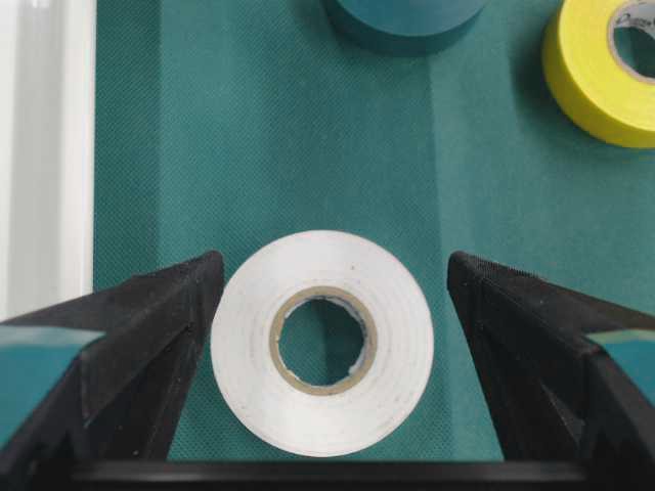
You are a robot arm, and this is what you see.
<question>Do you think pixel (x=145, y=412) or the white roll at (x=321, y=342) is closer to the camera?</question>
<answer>Pixel (x=145, y=412)</answer>
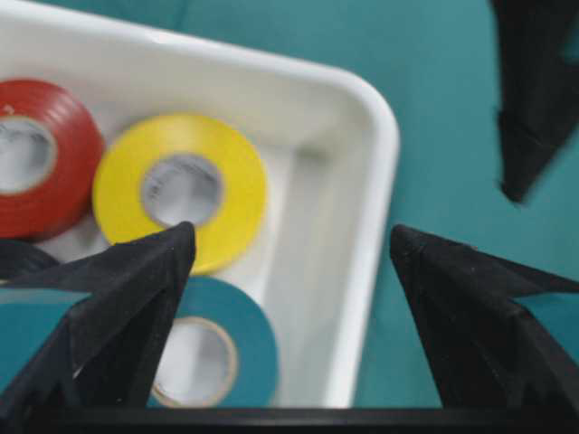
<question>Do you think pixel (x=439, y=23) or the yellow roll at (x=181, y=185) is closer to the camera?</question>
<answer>The yellow roll at (x=181, y=185)</answer>
